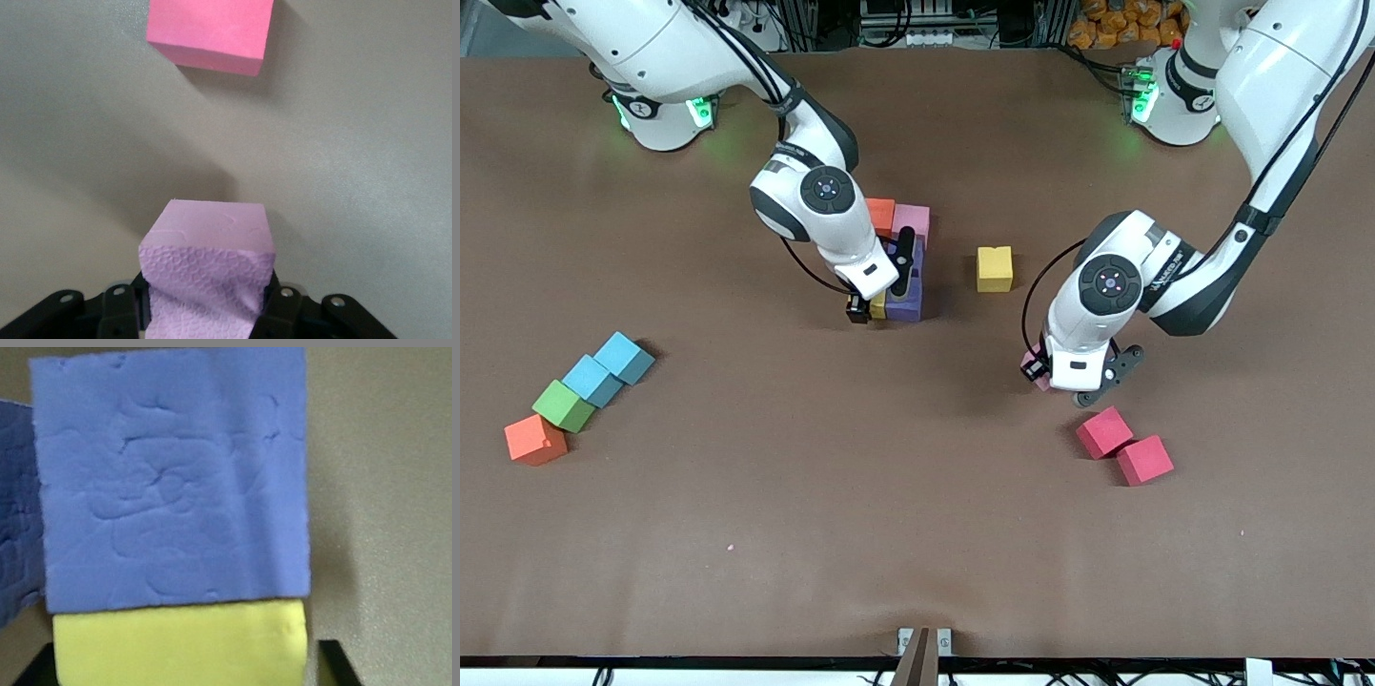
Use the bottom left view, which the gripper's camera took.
| fingertips to the purple block located at (170,476) | Left by 2 millimeters, up by 68 millimeters, back by 53 millimeters. |
| distance, fingertips to the yellow block located at (176,682) | 60 millimeters. |
